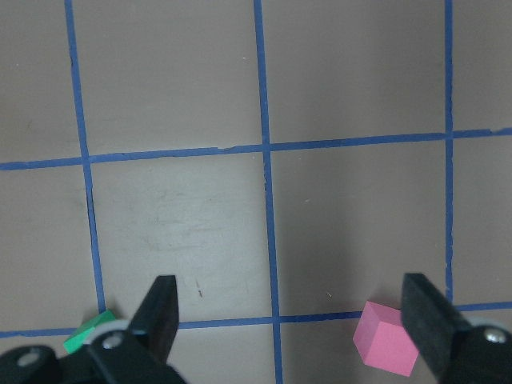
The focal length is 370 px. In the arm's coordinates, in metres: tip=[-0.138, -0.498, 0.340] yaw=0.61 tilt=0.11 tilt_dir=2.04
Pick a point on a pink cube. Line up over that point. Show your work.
Pink cube: pixel (386, 348)
Going straight down, the gripper lands at: (273, 196)
Offset right in the image ~ 0.136 m
Offset up in the image ~ -0.181 m
Image right, in the arm's axes = (cos(yaw), sin(yaw)) = (cos(0.61), sin(0.61)) = (0.820, 0.573)
Image up, in the arm's axes = (-sin(yaw), cos(yaw)) = (-0.573, 0.820)
Move = offset right * image right + offset up * image up = 0.136 * (0.820, 0.573) + (-0.181) * (-0.573, 0.820) = (0.215, -0.070) m
New position = tip + move = (-0.138, -0.498) + (0.215, -0.070) = (0.077, -0.568) m
Distance to move = sqrt(0.215**2 + (-0.070)**2) = 0.226 m
Lined up already (within 0.02 m)? 0.226 >= 0.02, so no
